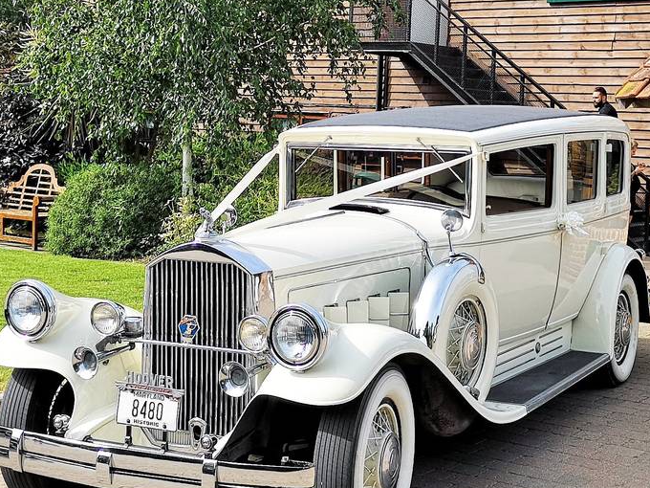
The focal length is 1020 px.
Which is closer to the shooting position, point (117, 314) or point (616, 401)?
point (117, 314)

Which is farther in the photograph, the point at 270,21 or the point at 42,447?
the point at 270,21

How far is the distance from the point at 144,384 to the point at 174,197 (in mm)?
9576

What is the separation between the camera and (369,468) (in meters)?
4.37

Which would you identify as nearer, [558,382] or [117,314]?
[117,314]

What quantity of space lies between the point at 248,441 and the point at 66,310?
119cm

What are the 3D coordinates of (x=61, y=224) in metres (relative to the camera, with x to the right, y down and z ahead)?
(-3.52, -0.26, 13.78)

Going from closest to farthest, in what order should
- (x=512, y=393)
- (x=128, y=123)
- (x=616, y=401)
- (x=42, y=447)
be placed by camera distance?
1. (x=42, y=447)
2. (x=512, y=393)
3. (x=616, y=401)
4. (x=128, y=123)

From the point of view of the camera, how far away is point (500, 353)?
6.07 meters

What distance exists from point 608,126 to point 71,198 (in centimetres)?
858

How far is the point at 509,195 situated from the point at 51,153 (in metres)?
13.1

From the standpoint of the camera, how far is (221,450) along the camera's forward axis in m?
4.14

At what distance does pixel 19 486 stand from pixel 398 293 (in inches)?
81.0

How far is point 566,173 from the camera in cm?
663

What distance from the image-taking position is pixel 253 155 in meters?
13.1

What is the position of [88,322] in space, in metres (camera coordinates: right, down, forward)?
(-1.13, 0.38, 4.93)

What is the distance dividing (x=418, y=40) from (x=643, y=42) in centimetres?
379

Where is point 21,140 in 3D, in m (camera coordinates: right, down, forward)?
(-5.10, -1.74, 17.36)

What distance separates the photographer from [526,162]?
248 inches

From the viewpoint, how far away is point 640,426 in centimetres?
627

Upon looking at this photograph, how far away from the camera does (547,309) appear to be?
259 inches

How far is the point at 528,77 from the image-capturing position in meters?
15.9

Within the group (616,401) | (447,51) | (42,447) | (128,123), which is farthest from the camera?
(447,51)
